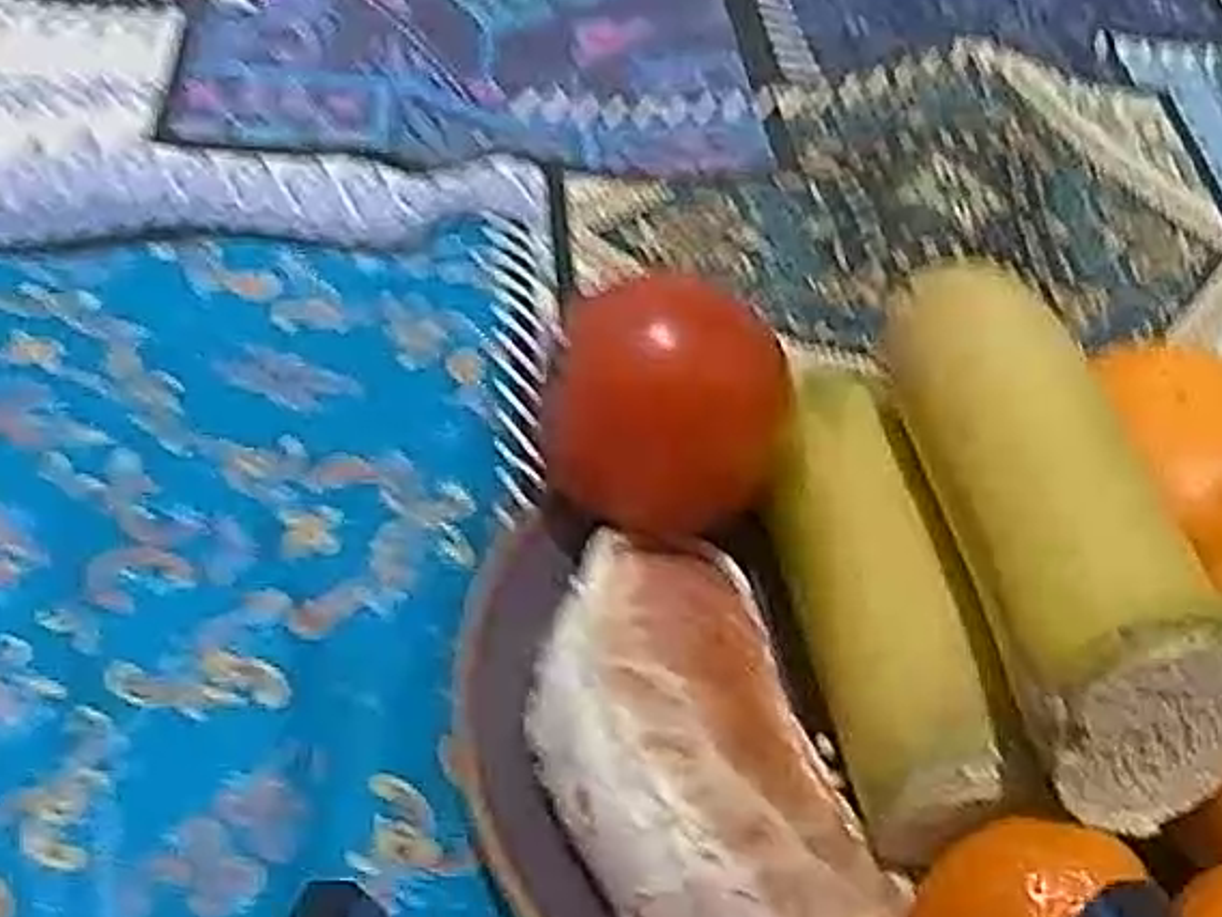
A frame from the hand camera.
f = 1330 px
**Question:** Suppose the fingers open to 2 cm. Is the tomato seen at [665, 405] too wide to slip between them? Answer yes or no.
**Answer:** yes

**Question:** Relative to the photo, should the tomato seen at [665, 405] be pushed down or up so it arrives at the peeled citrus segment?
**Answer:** down

